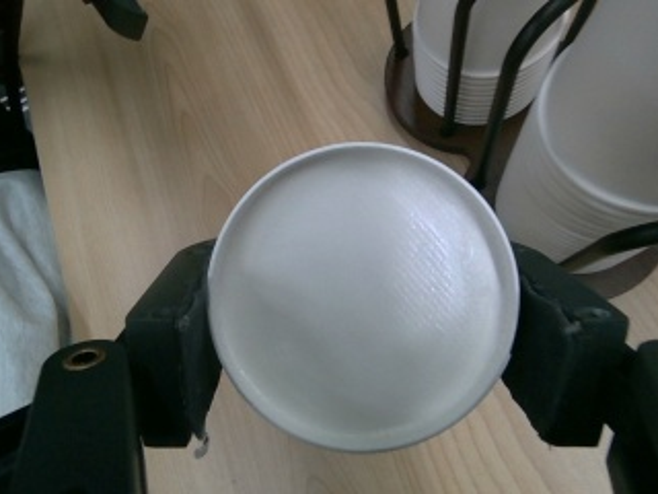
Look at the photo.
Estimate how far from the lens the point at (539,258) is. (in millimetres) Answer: 92 mm
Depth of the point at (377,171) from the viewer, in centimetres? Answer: 8.5 cm
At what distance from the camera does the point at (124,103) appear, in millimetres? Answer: 342 mm
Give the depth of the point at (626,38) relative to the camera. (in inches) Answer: 4.7 in
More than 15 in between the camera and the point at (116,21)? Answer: no
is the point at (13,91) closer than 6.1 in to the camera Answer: no
